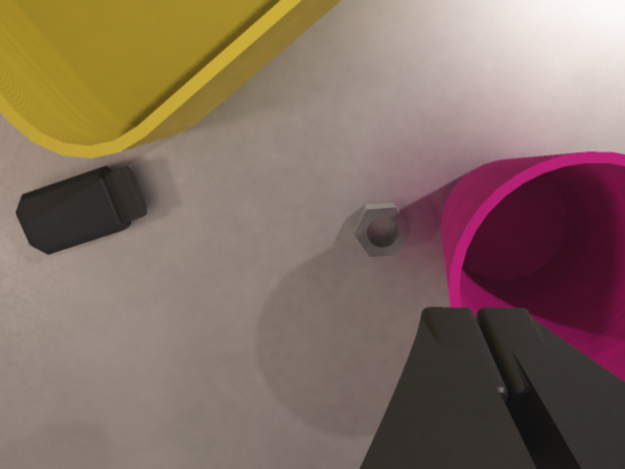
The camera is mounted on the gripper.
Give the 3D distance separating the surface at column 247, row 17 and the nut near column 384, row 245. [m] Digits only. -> 0.101
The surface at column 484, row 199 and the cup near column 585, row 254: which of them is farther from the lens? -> cup near column 585, row 254
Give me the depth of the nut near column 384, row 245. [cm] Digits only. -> 23.6
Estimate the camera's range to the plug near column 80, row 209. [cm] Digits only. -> 23.0
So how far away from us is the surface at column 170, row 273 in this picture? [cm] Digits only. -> 24.9
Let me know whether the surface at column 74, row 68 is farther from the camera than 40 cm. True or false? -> False.
